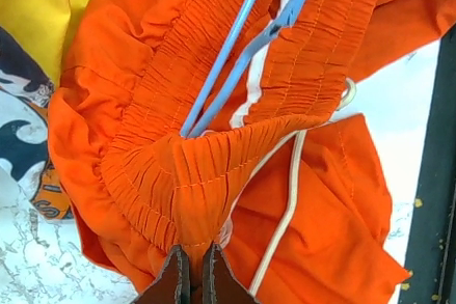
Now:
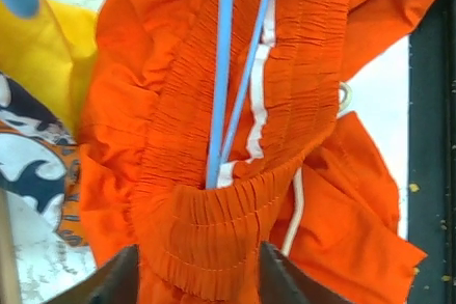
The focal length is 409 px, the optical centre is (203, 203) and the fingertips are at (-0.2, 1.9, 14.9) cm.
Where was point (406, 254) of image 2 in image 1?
[392, 271]
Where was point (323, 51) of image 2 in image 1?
[338, 42]
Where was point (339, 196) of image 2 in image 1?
[332, 201]
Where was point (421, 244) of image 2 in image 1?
[416, 261]
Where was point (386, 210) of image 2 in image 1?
[378, 223]
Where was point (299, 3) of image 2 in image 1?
out of view
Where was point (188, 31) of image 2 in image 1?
out of view
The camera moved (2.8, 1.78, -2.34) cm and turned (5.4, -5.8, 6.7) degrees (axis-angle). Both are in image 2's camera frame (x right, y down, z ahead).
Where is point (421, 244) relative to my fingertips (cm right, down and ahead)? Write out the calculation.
Match in image 1: (416, 261)
Lens distortion: small
Corrected for the turn = (416, 261) rotated by (-5.4, 5.8, -6.7) degrees = (484, 276)
Shift in x = 484 - 421 = 63 px
Pixels from centre = 484 - 203 = 281 px
Depth = (focal length · move right - pixels from centre · move ahead) / shift = (409 · 2.8 - 281 · (-2.34)) / 63 = (1145.2 - (-657.54)) / 63 = 1802.74 / 63 = 28.6 cm
Right of the camera = (x - centre x) · depth / focal length = (421 - 203) · 28.6 / 409 = 15.2 cm
Down from the camera = (y - centre y) · depth / focal length = (244 - 203) · 28.6 / 409 = 2.9 cm
From the fingertips = (right, down, depth) - fingertips = (15.2, 2.9, 28.6) - (-0.2, 1.9, 14.9) = (15.4, 1.0, 13.7) cm
Between the fingers? no
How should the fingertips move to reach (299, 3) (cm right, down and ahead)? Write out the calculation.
Match in image 1: out of view, so can't triangulate
Depth ≈ 26.1 cm
Right of the camera ≈ 6.2 cm
Down from the camera ≈ -12.9 cm
From the fingertips = (right, down, depth) - fingertips = (6.2, -12.9, 26.1) - (-0.2, 1.9, 14.9) = (6.4, -14.8, 11.2) cm
Between the fingers? no
